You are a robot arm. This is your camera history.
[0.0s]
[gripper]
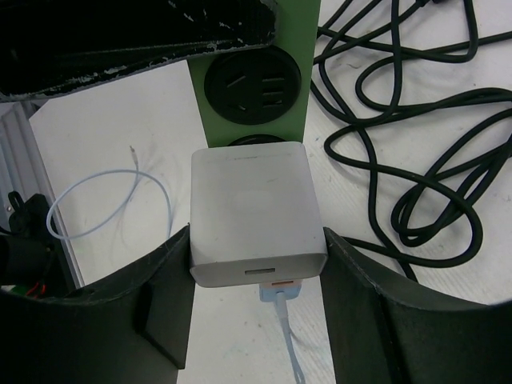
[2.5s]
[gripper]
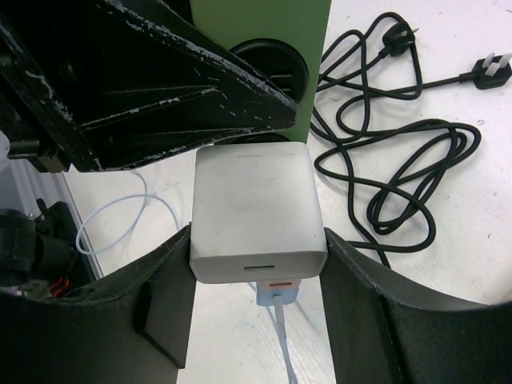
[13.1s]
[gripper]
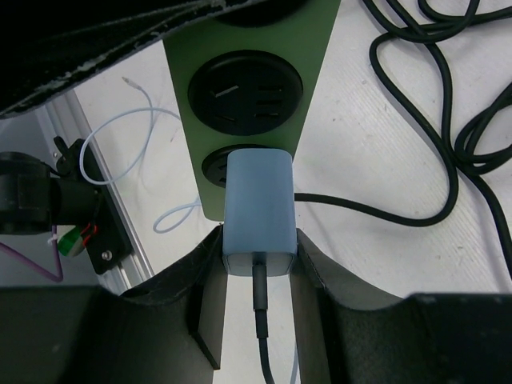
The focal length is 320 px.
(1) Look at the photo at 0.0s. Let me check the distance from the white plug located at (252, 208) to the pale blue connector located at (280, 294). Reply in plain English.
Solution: The white plug located at (252, 208) and the pale blue connector located at (280, 294) sit about 3.4 inches from each other.
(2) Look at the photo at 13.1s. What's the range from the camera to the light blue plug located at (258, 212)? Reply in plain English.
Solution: From the lens, the light blue plug located at (258, 212) is about 4.8 inches away.
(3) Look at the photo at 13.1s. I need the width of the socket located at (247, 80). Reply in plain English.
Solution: The breadth of the socket located at (247, 80) is about 1.4 inches.
